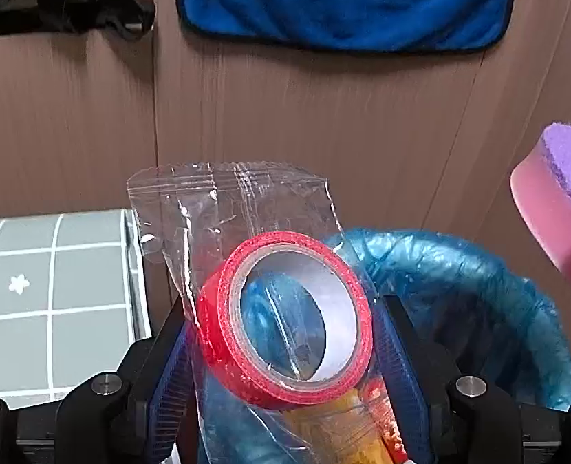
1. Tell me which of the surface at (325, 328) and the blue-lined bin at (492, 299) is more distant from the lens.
the blue-lined bin at (492, 299)
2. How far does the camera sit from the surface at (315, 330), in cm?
11.6 centimetres
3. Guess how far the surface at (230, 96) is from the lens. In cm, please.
40.5 centimetres
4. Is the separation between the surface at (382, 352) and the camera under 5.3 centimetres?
nope
